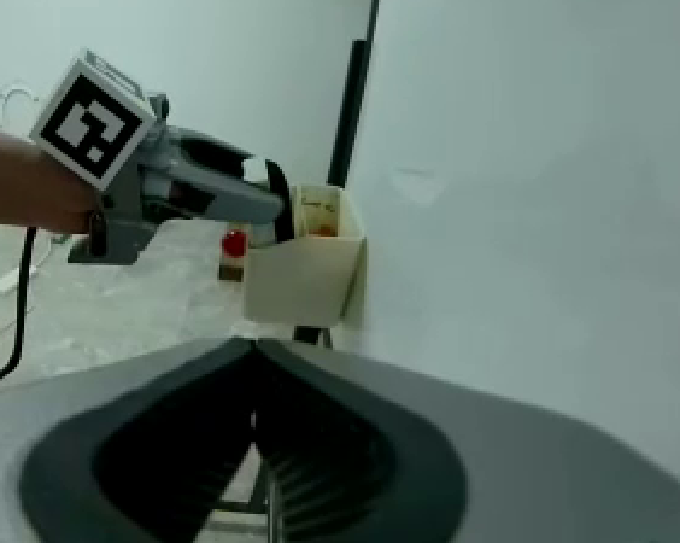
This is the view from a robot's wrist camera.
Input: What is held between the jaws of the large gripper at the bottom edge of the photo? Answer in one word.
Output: Nothing
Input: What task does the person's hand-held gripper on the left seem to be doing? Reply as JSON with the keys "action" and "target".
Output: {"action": "putting an item in or taking it out", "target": "cream-coloured open container"}
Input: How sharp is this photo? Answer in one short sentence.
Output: The photo is rather soft and blurry, with little fine detail.
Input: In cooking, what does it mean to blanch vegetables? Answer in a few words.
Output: Boil briefly, then cool quickly
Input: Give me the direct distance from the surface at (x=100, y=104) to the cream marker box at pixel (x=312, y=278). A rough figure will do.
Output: roughly 22 centimeters
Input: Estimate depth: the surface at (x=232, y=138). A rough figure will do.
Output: roughly 230 centimeters
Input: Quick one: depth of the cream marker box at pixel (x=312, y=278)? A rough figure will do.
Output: roughly 33 centimeters
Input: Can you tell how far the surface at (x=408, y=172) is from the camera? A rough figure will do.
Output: roughly 24 centimeters
